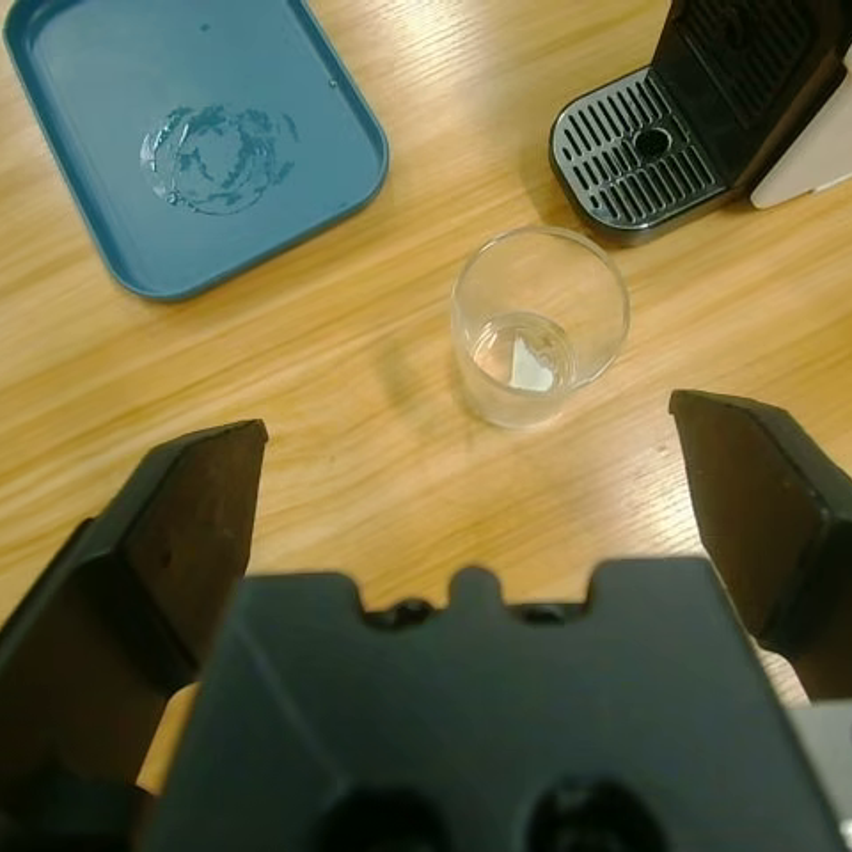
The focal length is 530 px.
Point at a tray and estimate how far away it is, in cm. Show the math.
Pixel: (212, 134)
Edge pixels: (63, 169), (325, 38)
Span in pixels = sqrt((325 - 63)**2 + (169 - 38)**2) = 293 px
True span ~ 17.0 cm
Depth = focal length * true span / span in pixels = 530 * 17.0 / 293 = 30.8 cm
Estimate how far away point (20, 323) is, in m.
0.29
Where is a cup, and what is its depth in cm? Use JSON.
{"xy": [540, 300], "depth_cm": 27.4}
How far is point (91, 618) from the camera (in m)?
0.07
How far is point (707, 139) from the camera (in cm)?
27.5
